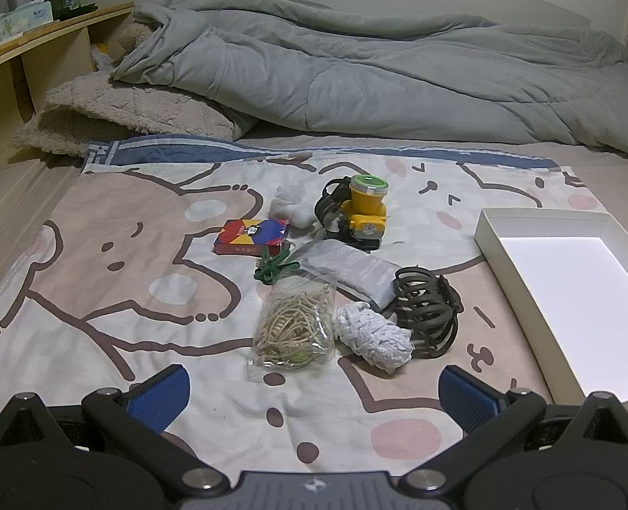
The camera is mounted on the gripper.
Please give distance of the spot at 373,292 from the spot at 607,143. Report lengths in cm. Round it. 95
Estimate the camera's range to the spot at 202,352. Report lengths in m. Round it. 0.36
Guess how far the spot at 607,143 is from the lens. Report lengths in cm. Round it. 81
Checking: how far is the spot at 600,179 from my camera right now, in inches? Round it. 28
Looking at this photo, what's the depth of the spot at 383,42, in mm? 881
